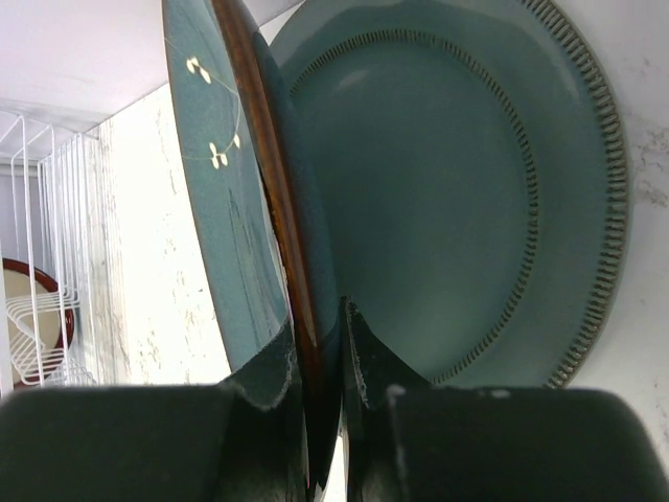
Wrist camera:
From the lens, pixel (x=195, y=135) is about 8.4 in away.
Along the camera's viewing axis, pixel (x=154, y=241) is 15.9 in out.
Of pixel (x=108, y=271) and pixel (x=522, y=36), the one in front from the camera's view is pixel (x=522, y=36).
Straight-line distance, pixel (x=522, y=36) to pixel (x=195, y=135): 6.2 in.
